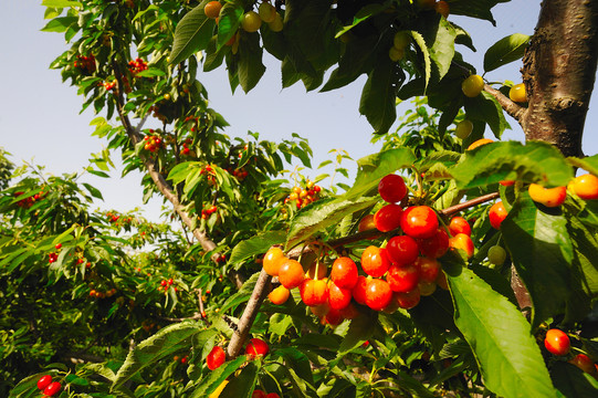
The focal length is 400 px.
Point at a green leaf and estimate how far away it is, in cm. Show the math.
Position in the image: (544, 260)
Edge pixels: (520, 194), (566, 318)
Size in the image = √((566 − 520)² + (318 − 194)²) = 132 px
True size ≈ 7.7 cm
Depth = focal length × true size / size in the image = 400 × 7.7 / 132 = 23.3 cm
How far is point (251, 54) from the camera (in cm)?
42.4
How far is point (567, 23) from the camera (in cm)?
28.8
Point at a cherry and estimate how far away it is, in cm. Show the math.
Position in the image: (419, 221)
Edge pixels: (400, 218), (437, 224)
Size in the image = √((437 − 400)² + (224 − 218)²) = 37 px
True size ≈ 2.4 cm
Depth = focal length × true size / size in the image = 400 × 2.4 / 37 = 25.9 cm
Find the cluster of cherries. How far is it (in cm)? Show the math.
Position in the image: (303, 195)
Edge pixels: (284, 202), (321, 188)
Size in the image = √((321 − 284)² + (202 − 188)²) = 40 px
True size ≈ 10.6 cm
Depth = focal length × true size / size in the image = 400 × 10.6 / 40 = 106.0 cm
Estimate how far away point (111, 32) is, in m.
1.173
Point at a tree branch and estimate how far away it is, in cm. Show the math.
Position in the image: (506, 103)
Edge pixels: (484, 84), (523, 117)
Size in the image = √((523 − 484)² + (117 − 84)²) = 51 px
True size ≈ 4.4 cm
Depth = focal length × true size / size in the image = 400 × 4.4 / 51 = 34.5 cm
